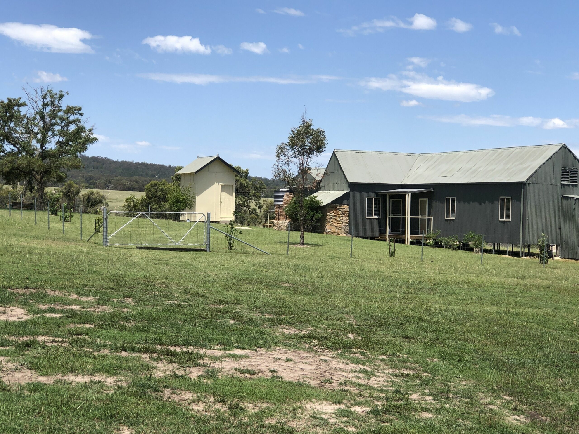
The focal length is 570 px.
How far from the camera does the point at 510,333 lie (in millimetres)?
11125

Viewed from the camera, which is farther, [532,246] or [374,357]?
[532,246]

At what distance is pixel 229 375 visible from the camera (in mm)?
7465

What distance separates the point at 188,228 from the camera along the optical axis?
2980cm

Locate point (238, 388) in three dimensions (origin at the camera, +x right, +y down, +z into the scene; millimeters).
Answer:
(-613, 2075, 6941)

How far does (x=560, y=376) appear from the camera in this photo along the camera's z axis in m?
8.46

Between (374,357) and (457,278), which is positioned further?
(457,278)

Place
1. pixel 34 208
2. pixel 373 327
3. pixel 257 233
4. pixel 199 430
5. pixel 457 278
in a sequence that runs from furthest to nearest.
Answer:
1. pixel 34 208
2. pixel 257 233
3. pixel 457 278
4. pixel 373 327
5. pixel 199 430

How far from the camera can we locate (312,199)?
42938mm

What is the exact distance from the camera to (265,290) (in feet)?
48.0

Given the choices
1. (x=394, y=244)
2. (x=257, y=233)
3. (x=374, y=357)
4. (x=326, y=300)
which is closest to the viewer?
(x=374, y=357)

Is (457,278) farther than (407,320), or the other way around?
(457,278)

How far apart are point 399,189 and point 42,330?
117 feet

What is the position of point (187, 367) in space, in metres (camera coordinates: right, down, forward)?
(-1.36, 2.01, 7.66)

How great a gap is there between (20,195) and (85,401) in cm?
4578

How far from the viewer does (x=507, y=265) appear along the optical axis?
26406mm

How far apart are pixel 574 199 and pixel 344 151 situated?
17.1 meters

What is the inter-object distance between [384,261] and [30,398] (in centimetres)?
1954

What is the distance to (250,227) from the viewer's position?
141 feet

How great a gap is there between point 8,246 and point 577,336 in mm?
17257

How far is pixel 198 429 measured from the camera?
5.67 m

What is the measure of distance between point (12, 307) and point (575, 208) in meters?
33.4

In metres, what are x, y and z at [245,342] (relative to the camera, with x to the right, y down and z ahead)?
(-0.72, 2.03, 9.27)
